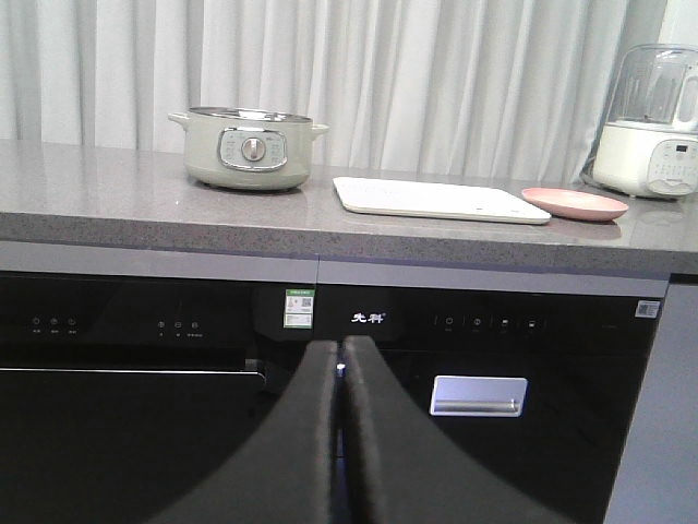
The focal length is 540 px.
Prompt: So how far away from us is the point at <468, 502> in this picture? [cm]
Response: Around 6.1 centimetres.

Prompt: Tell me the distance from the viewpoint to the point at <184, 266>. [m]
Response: Around 0.800 metres.

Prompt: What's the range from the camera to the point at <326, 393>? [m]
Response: Around 0.091 metres.

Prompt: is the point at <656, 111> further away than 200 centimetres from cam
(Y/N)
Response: N.

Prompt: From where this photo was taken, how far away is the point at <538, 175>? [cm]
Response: Around 148.9 centimetres.

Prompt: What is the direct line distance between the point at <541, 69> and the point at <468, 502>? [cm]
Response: Around 152.8 centimetres.

